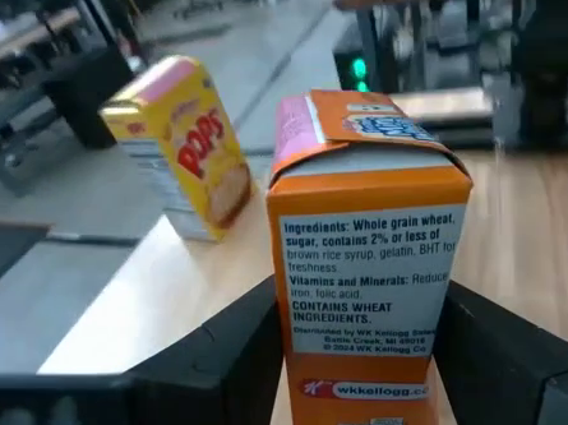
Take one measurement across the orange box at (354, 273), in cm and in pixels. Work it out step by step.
Real size ≈ 3.5 cm
Edges: (275, 262), (447, 286)
Size in the image = sqrt((447 - 275)^2 + (286 - 262)^2) = 174 px
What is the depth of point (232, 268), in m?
0.308
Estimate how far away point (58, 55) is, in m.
3.148
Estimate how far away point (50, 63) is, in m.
3.118
